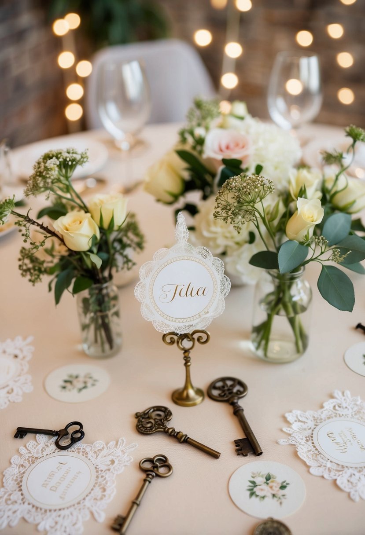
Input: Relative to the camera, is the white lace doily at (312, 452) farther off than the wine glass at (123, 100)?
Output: no
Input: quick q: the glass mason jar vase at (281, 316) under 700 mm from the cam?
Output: no
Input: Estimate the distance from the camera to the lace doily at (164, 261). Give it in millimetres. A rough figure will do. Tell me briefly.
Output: It's roughly 930 mm from the lens.
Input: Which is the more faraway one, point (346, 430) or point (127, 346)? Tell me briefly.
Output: Point (127, 346) is more distant.
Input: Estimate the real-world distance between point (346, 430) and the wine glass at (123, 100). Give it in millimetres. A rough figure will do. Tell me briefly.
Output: My estimate is 753 mm.
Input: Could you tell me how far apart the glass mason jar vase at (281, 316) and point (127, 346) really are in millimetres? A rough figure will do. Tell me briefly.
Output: ~216 mm
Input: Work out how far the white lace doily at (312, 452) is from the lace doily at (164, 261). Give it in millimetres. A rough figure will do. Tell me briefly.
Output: Close to 279 mm.
